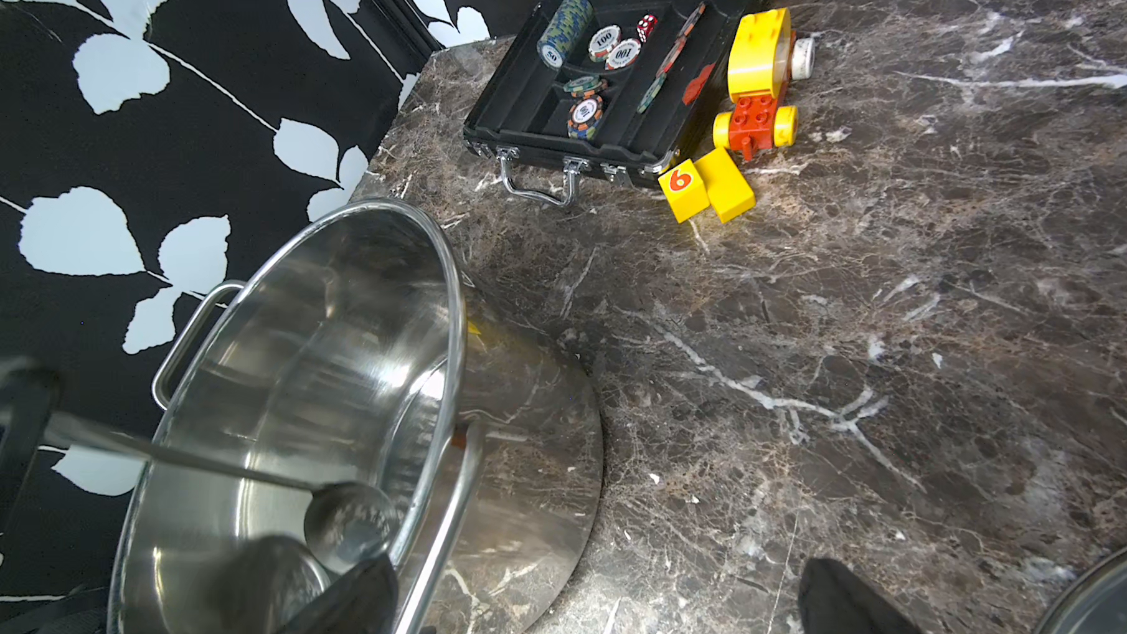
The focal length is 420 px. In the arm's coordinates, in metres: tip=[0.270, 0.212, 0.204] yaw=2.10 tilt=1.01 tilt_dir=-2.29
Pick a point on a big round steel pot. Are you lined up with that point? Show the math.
Big round steel pot: pixel (291, 367)
Spot straight below the gripper: (741, 571)
Error right in the image ≈ -0.292 m
Error up in the image ≈ 0.127 m
Image right, in the arm's axes = (cos(yaw), sin(yaw)) = (cos(2.10), sin(2.10)) = (-0.505, 0.863)
Image up, in the arm's axes = (-sin(yaw), cos(yaw)) = (-0.863, -0.505)
Move = error right * image right + error up * image up = -0.292 * (-0.505, 0.863) + 0.127 * (-0.863, -0.505) = (0.038, -0.316) m
New position = tip + move = (0.270, 0.212) + (0.038, -0.316) = (0.308, -0.104) m
Distance to move = sqrt(0.038^2 + (-0.316)^2) = 0.318 m
Lined up (within 0.02 m)? 0.318 >= 0.02, so no
